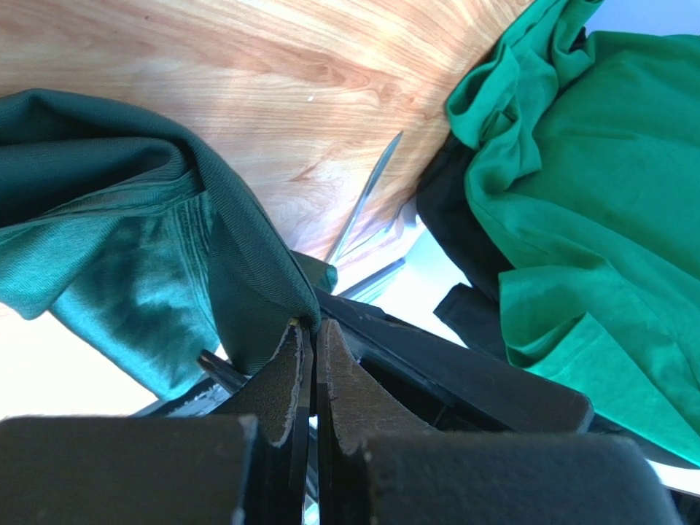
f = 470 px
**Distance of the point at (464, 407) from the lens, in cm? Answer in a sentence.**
The point at (464, 407) is at a depth of 16.7 centimetres.

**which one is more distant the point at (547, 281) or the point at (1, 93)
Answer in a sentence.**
Of the point at (547, 281) and the point at (1, 93), the more remote from the camera is the point at (547, 281).

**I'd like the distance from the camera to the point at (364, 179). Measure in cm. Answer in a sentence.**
In this image, the depth of the point at (364, 179) is roughly 37.8 centimetres.

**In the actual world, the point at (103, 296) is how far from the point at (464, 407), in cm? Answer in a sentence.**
The direct distance between the point at (103, 296) and the point at (464, 407) works out to 13.4 centimetres.

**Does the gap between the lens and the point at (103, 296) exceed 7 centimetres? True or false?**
True.

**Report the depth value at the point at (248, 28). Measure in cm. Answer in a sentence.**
In camera coordinates, the point at (248, 28) has a depth of 16.5 centimetres.

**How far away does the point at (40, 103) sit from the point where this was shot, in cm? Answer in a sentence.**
The camera depth at the point at (40, 103) is 11.7 centimetres.

